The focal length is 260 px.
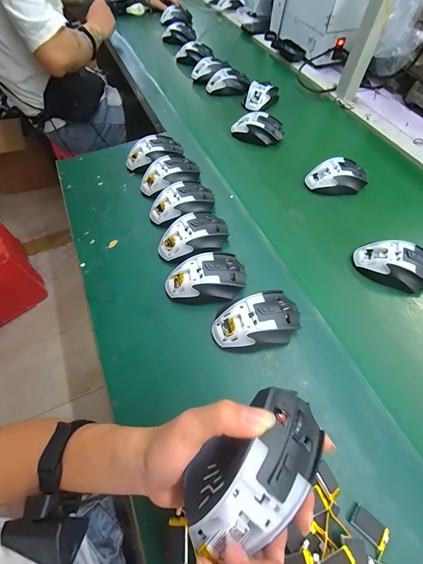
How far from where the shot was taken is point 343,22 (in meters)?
0.70

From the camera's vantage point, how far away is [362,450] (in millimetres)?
291

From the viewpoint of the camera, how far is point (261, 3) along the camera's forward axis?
955 mm

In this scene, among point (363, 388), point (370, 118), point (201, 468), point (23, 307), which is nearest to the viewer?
point (201, 468)

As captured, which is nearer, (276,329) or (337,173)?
(276,329)

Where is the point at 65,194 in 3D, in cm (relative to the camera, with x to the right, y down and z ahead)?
(-28.7, -17.2, 51.5)

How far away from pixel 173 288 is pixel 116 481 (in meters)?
0.23

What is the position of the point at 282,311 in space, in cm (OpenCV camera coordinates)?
(9.3, 3.8, 34.2)

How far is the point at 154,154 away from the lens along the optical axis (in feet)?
1.71

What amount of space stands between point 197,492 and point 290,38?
1142 millimetres

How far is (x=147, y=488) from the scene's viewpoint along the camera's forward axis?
7.91 inches

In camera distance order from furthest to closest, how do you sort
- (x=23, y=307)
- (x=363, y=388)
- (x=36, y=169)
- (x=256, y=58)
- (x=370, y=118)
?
(x=36, y=169), (x=23, y=307), (x=256, y=58), (x=370, y=118), (x=363, y=388)

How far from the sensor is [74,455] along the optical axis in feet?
0.77

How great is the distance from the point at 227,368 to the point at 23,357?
1145 millimetres

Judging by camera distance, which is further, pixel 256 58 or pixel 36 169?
pixel 36 169

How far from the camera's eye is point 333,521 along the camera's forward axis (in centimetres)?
25.5

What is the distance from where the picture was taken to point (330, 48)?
2.429 feet

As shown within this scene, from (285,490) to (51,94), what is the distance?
3.638 ft

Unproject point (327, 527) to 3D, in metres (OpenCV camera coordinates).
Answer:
(0.111, 0.236, 0.251)

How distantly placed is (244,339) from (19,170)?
1753 millimetres

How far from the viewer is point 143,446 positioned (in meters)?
0.20

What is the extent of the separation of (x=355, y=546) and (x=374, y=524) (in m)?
0.03
